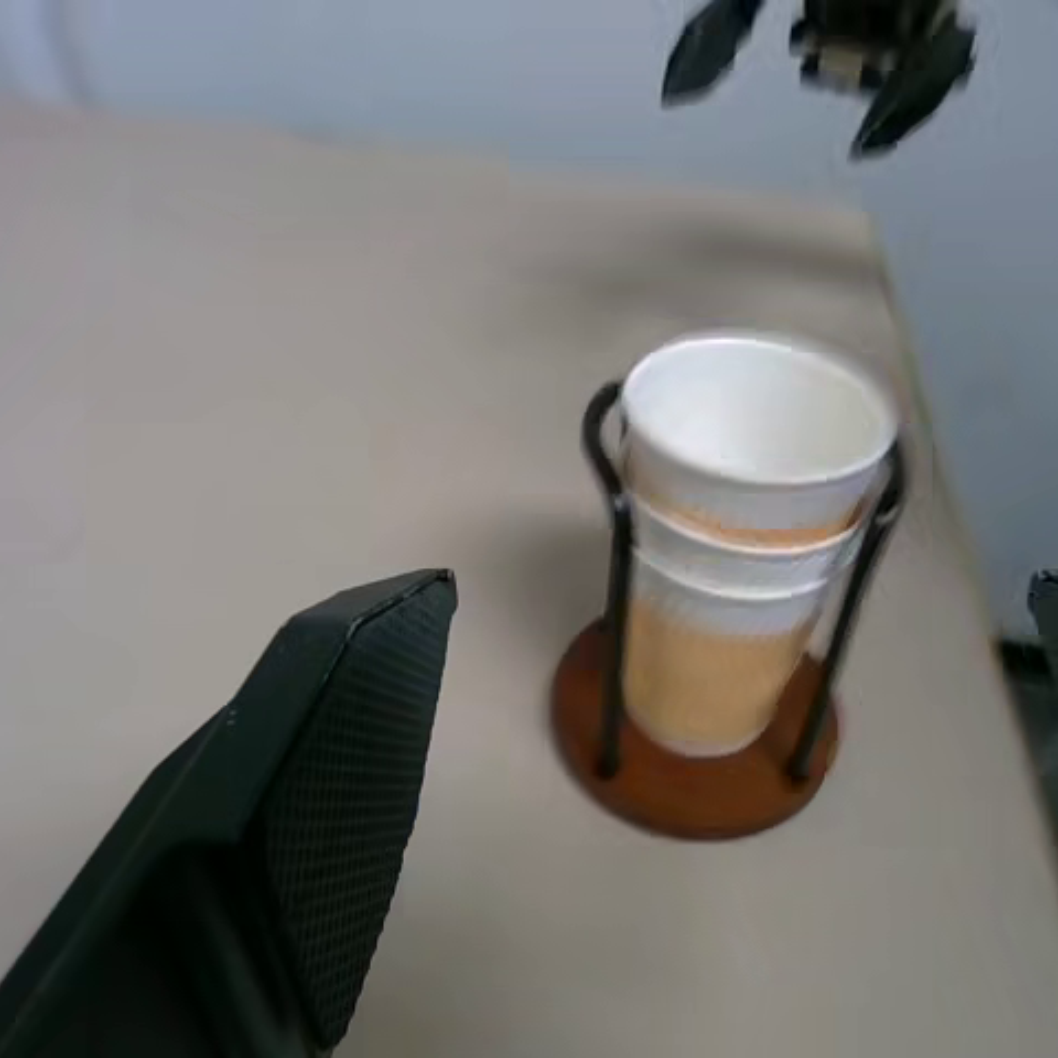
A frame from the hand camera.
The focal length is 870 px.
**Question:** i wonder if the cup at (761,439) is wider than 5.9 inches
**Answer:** no

